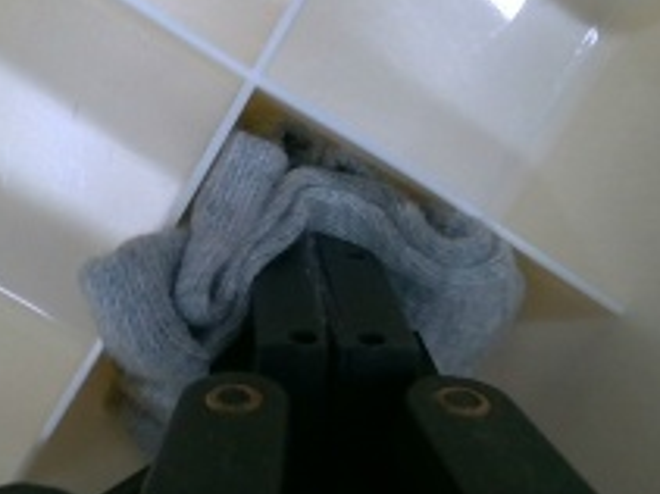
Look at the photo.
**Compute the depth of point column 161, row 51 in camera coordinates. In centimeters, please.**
12.5 centimeters or so.

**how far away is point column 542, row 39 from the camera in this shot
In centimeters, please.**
About 13.6 centimeters.

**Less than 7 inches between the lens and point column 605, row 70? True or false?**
True

